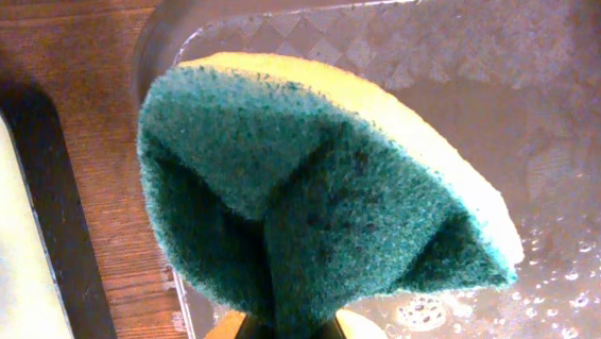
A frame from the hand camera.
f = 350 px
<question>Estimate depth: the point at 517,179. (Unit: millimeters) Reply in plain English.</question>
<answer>In camera coordinates, the point at 517,179 has a depth of 190 millimeters.</answer>
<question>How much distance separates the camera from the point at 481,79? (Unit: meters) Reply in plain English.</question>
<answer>In this image, the depth of the point at 481,79 is roughly 0.173 meters.</answer>
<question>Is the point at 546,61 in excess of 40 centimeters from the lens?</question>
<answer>No.</answer>
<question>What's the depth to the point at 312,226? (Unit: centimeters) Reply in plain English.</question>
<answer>In this image, the depth of the point at 312,226 is roughly 6.6 centimeters.</answer>
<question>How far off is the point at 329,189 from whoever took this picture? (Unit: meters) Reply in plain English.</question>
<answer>The point at 329,189 sits 0.063 meters from the camera.</answer>
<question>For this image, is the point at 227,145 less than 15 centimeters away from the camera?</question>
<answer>Yes.</answer>
